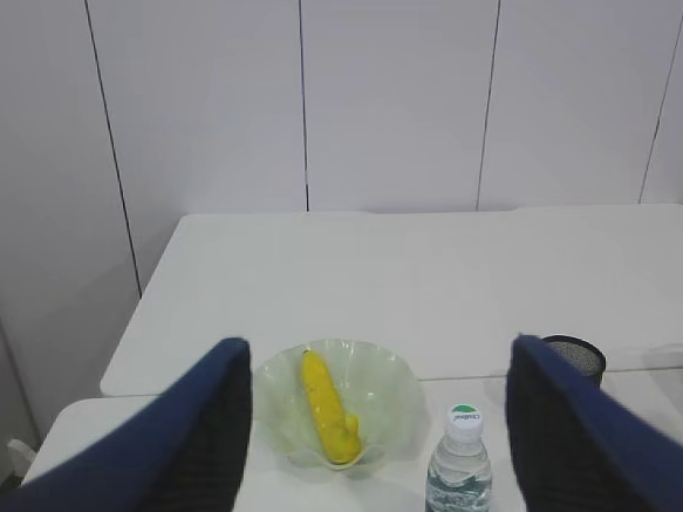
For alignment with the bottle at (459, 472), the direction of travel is right.
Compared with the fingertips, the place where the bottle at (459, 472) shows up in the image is lower.
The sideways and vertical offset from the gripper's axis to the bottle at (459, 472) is 7.6 centimeters right and 31.4 centimeters down.
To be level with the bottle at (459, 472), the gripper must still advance 29.9 centimeters.
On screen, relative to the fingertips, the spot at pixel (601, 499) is lower.
